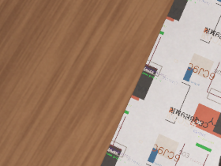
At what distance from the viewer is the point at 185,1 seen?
44.8cm

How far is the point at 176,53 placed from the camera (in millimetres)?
445

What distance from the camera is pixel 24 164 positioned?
1.447 ft

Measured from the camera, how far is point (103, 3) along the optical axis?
45.0 cm

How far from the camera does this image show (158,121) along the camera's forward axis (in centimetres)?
44.1

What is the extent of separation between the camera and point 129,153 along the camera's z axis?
0.439 meters
